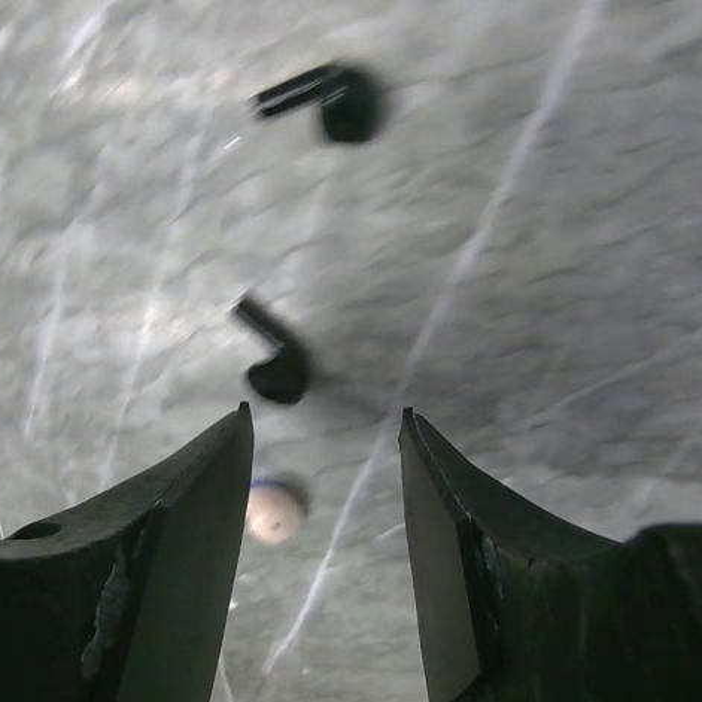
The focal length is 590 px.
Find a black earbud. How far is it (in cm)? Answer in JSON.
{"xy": [349, 96], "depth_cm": 13.2}
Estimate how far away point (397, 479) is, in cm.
17.4
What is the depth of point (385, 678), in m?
0.204
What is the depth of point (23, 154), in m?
0.158
